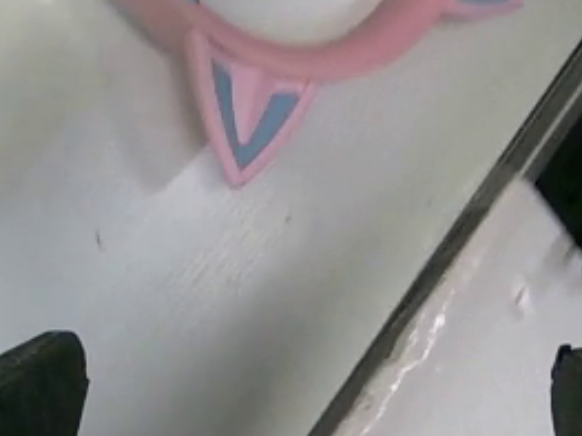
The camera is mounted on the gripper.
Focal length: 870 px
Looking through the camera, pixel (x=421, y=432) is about 353 mm away.
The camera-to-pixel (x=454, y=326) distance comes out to 365 mm.
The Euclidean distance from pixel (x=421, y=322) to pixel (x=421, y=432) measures 46 mm.
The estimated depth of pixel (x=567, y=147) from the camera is 402 mm.
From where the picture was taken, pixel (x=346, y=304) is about 344 mm away.
